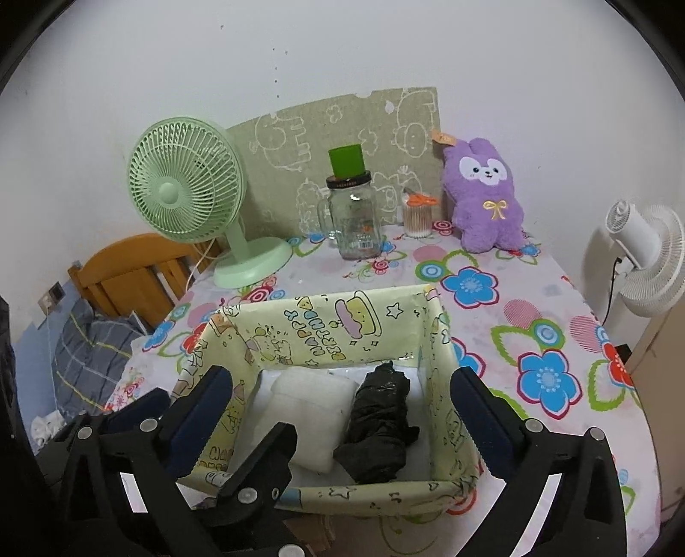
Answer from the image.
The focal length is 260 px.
**Question:** Tell me which of the green cartoon-printed board @ column 299, row 142 and the orange wooden headboard @ column 128, row 269 is more distant from the lens. Answer in a sentence.
**Answer:** I'd go with the orange wooden headboard.

**Question:** Tell me which of the floral plastic tablecloth @ column 534, row 325 and the mint-green desk fan @ column 188, row 193 is more distant from the lens. Answer in a sentence.
**Answer:** I'd go with the mint-green desk fan.

**Question:** Tell me which of the pale yellow paper-covered box @ column 325, row 325 and the purple plush rabbit @ column 483, row 197 is more distant from the lens. Answer in a sentence.
**Answer:** I'd go with the purple plush rabbit.

**Question:** Tell me which of point column 329, row 83 and the folded white cloth @ column 312, row 406 is more distant from the lens. Answer in a sentence.
**Answer:** I'd go with point column 329, row 83.

**Question:** Tell me which of point column 412, row 275 and point column 382, row 290 is more distant from the lens. Answer in a sentence.
**Answer:** I'd go with point column 412, row 275.

**Question:** Tell me which of point column 364, row 330 and point column 179, row 225 is more distant from the lens. Answer in a sentence.
**Answer:** I'd go with point column 179, row 225.

